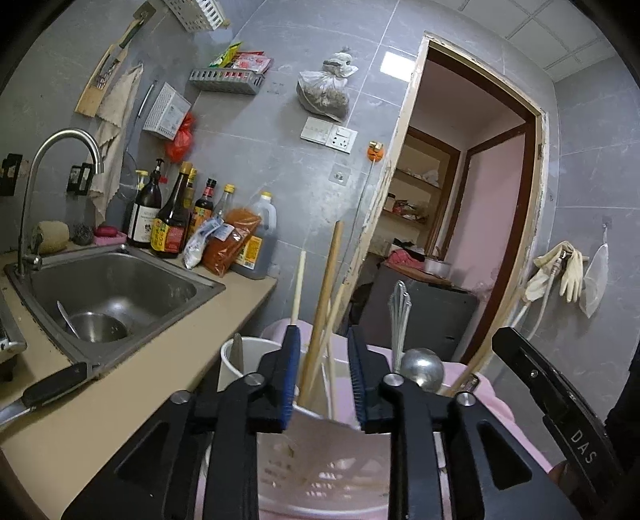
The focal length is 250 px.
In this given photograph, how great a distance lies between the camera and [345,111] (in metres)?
0.664

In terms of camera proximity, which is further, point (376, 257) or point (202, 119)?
point (376, 257)

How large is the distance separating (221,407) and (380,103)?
0.915 metres

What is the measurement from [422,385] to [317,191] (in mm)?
679

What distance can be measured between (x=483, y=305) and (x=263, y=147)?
1320mm

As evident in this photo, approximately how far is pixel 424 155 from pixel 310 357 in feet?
7.742

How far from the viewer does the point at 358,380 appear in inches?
3.31

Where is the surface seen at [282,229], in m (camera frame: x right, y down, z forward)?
(-0.122, -0.126, 0.767)

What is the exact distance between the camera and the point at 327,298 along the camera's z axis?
7.25 inches

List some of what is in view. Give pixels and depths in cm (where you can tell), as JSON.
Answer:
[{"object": "black-handled knife", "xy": [52, 386]}, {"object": "tan counter", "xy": [132, 404], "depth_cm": 15.6}, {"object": "fancy metal handle", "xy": [400, 316], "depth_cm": 19.4}, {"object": "white holder", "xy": [256, 356]}, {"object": "steel sink", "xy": [116, 288], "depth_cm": 47.9}, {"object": "small metal bowl", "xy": [98, 326]}]

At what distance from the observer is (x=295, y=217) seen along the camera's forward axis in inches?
29.95

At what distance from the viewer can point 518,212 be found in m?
0.853

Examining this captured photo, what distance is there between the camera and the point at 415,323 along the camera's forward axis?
120.6 cm

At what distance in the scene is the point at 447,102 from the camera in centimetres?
150.7

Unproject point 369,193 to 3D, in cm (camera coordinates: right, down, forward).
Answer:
(15.5, -24.4, 75.4)

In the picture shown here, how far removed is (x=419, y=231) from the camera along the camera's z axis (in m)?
2.092

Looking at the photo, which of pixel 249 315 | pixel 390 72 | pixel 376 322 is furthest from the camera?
pixel 376 322

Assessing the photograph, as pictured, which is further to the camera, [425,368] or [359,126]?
[359,126]
